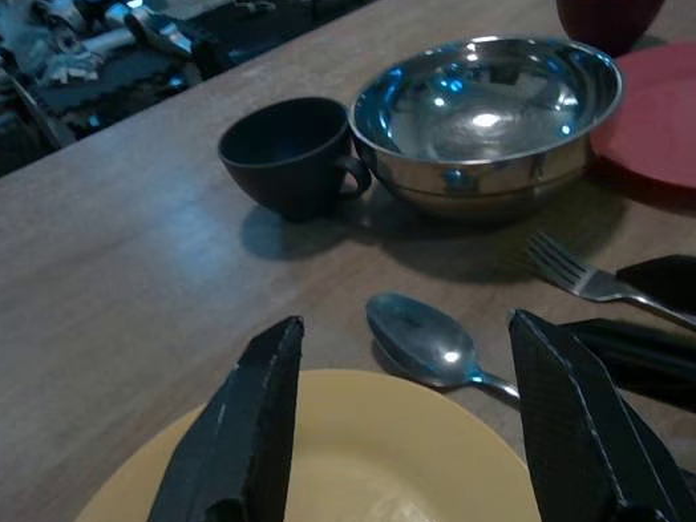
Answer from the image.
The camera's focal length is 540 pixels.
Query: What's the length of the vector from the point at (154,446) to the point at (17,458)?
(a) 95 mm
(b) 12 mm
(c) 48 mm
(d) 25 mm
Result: a
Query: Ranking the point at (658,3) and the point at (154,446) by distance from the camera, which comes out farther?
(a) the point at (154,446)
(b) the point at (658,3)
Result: b
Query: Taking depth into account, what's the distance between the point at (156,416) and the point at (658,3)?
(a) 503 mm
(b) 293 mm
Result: a
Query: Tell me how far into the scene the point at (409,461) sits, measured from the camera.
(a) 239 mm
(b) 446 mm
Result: a
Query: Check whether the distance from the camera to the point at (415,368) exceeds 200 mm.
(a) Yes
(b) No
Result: a
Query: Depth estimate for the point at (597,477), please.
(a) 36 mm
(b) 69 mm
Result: b
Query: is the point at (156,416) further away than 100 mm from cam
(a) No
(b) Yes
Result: b
